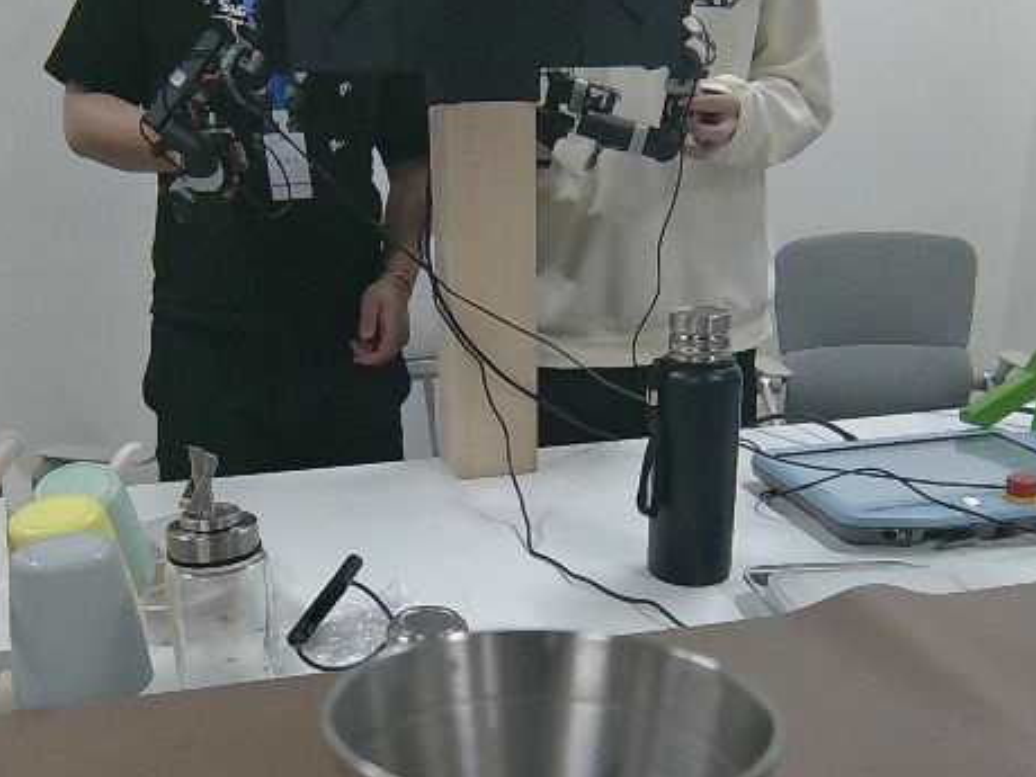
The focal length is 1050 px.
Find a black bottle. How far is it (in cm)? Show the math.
Location: (697, 381)
Opposite edges: (681, 584), (698, 307)
Apparent size = sqrt((698 - 681)^2 + (584 - 307)^2) = 278 px
True size ≈ 22.8 cm
Distance from the camera = focal length * true size / apparent size = 1050 * 22.8 / 278 = 86.1 cm
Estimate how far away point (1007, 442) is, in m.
1.129
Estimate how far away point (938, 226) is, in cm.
268.3
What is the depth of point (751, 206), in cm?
138.4
